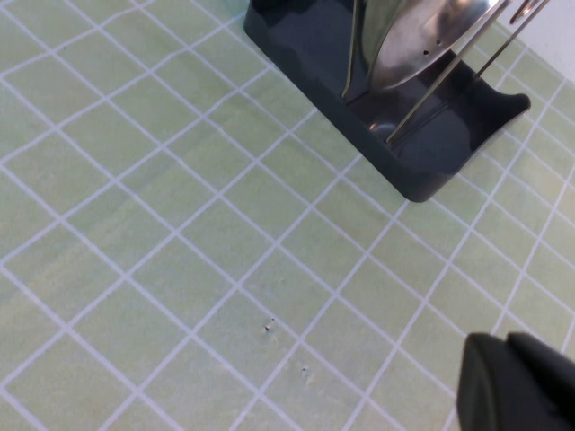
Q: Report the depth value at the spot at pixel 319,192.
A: Its depth is about 14.7 inches.
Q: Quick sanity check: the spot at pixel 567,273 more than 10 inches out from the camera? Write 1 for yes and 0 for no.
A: 1
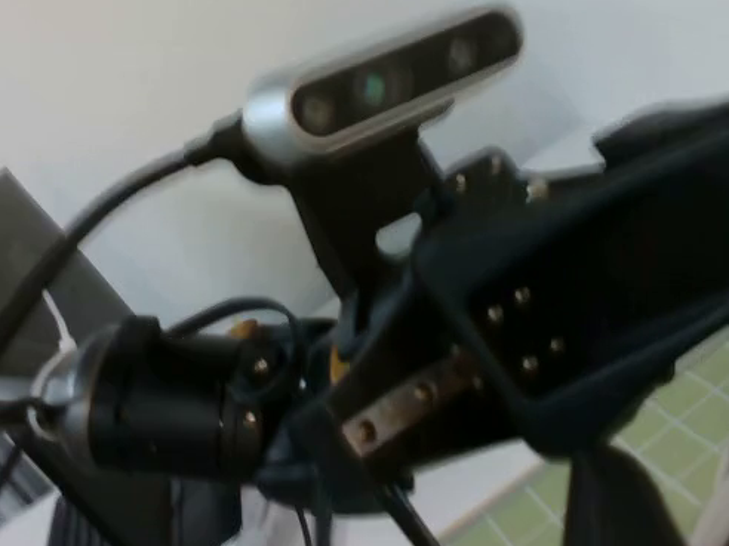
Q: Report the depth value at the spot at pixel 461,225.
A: Its depth is about 6.7 inches.
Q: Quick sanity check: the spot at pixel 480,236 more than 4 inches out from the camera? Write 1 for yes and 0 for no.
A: 1
